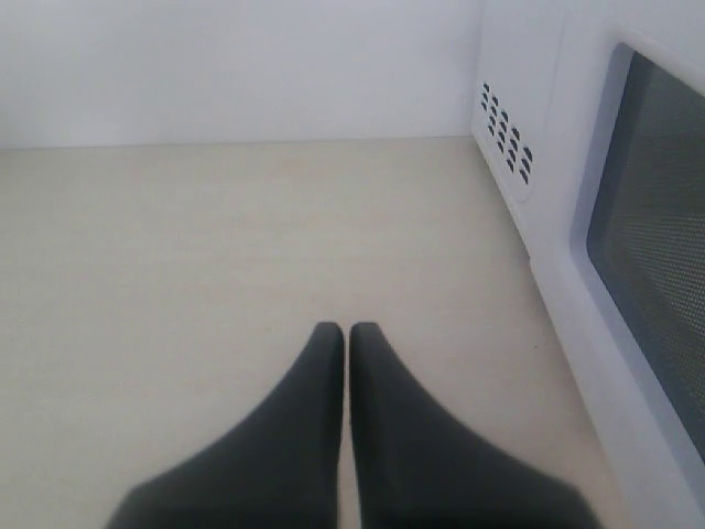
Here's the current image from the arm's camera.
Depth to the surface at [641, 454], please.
26.1cm
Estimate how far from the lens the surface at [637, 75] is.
27.6cm
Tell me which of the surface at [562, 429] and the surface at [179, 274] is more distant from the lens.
the surface at [179, 274]
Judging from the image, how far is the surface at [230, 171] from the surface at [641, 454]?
48.5cm
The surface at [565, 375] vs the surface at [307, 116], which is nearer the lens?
the surface at [565, 375]
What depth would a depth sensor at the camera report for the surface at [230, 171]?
61.7cm
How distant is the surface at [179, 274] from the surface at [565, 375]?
30.9cm
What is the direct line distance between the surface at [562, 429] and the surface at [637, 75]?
20.1cm
